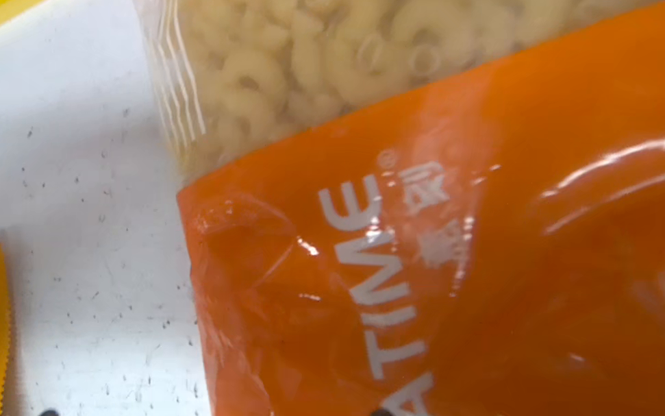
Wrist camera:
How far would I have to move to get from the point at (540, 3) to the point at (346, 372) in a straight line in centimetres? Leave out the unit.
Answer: 10.3
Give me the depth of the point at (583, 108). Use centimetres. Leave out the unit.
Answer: 12.4
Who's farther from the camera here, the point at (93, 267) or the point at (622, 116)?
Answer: point at (93, 267)
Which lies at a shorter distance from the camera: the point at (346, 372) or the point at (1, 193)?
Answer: point at (346, 372)
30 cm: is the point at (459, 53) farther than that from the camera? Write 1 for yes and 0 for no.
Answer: 0
